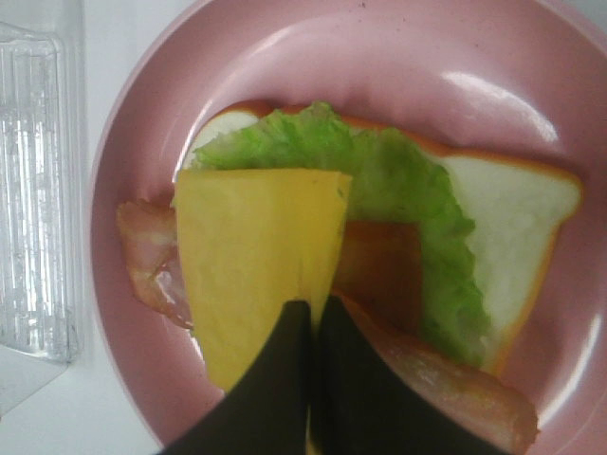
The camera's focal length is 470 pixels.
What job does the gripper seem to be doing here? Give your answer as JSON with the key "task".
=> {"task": "assembling a sandwich"}
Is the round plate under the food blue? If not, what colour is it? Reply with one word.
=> Pink
How far does the camera sit from point [65, 262]?
=> In this image, the depth of point [65, 262] is roughly 0.242 meters.
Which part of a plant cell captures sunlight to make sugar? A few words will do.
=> The chloroplast
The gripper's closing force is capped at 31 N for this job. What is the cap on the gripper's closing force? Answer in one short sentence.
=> The closing force is capped at 31 N.
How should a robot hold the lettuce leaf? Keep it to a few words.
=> Gently, without crushing it
